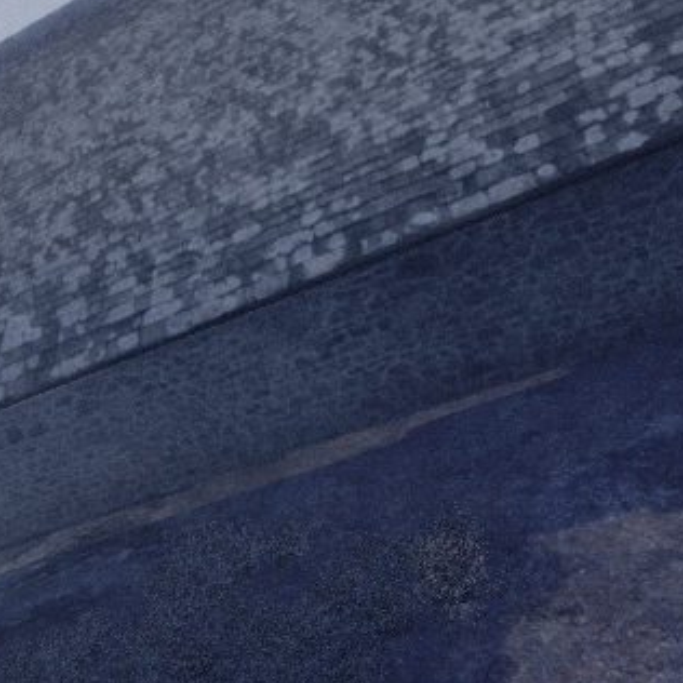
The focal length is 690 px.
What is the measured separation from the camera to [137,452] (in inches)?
517

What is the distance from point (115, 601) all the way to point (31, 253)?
24.1 ft

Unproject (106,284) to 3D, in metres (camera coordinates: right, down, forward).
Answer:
(-4.28, -0.95, 13.03)

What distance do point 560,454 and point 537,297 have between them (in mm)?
3030

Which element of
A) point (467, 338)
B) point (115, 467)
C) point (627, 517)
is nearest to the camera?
point (627, 517)

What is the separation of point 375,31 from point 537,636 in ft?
34.5

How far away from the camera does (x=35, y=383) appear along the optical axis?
12.7m

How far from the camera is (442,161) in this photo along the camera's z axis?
37.1 ft

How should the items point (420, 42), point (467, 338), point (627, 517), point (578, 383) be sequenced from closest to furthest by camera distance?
point (627, 517)
point (578, 383)
point (467, 338)
point (420, 42)

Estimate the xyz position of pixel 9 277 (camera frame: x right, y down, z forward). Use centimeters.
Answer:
(-654, -115, 1410)

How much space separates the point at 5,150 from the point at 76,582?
9537 millimetres

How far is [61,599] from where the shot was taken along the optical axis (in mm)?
10973

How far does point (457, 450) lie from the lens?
10278mm

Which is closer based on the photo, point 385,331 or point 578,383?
point 578,383

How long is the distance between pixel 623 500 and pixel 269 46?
34.3ft

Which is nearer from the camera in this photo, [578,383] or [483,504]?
[483,504]

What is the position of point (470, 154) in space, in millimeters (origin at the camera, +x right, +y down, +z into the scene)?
(1975, -2760, 11149)

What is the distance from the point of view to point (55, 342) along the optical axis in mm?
12954

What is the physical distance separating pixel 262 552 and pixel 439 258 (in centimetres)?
528

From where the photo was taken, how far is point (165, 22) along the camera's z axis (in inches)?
605

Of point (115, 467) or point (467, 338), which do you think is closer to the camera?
point (467, 338)

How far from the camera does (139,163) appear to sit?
45.7 feet

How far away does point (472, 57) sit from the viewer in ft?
39.0
